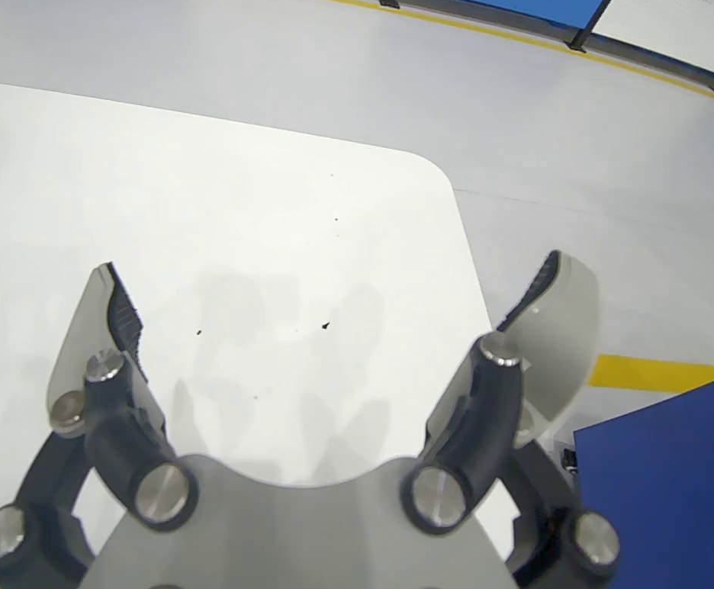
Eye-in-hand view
Identify whichever of the spot at column 392, row 274 and the spot at column 560, row 178 lies farther from the camera. the spot at column 560, row 178
How much farther away does the spot at column 609, row 74 sit than the spot at column 636, row 164? about 0.61 metres
Which is closer to the camera if you compare the spot at column 146, row 168 and the spot at column 262, row 8? the spot at column 146, row 168
how far the spot at column 262, row 8 from the spot at column 636, row 164 about 2.23 metres
